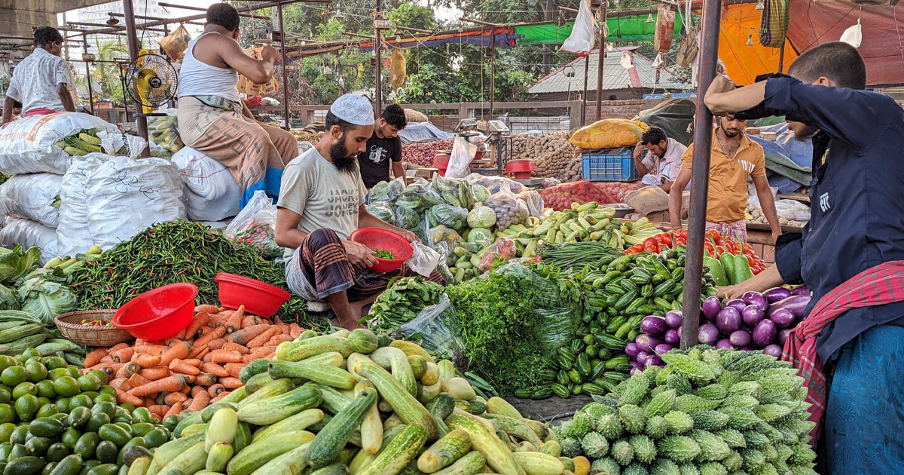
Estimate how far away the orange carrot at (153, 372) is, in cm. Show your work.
Edges: (140, 374), (169, 370)
Actual size: about 14.9 cm
Size in the image = sqrt((169 - 140)^2 + (374 - 370)^2) = 29 px
Focal length: about 590 px
Distance = focal length * actual size / size in the image = 590 * 14.9 / 29 = 303.1 cm
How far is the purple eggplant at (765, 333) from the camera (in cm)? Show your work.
Edges: (764, 318), (764, 348)
Actual size: about 14.3 cm
Size in the image = 348 - 318 = 30 px
Distance = focal length * actual size / size in the image = 590 * 14.3 / 30 = 281.2 cm
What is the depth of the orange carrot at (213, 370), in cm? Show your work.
Edges: (201, 365), (229, 375)
Actual size: about 16.0 cm
Size in the image = sqrt((229 - 201)^2 + (375 - 365)^2) = 30 px
Distance = focal length * actual size / size in the image = 590 * 16.0 / 30 = 314.7 cm
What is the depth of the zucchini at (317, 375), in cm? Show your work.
Edges: (268, 366), (355, 381)
Actual size: about 26.3 cm
Size in the image = sqrt((355 - 268)^2 + (381 - 366)^2) = 88 px
Distance = focal length * actual size / size in the image = 590 * 26.3 / 88 = 176.3 cm
